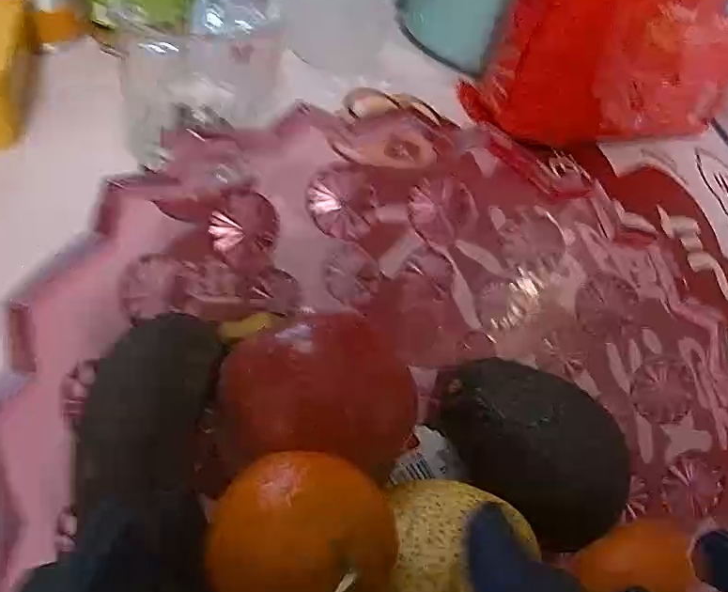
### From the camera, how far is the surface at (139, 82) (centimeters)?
23.1 cm

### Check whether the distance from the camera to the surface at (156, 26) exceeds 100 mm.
yes

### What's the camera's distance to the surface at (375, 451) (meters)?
0.159 m

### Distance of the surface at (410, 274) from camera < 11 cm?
no

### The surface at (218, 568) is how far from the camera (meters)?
0.109 m

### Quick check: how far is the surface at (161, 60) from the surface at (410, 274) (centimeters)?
13.9 cm

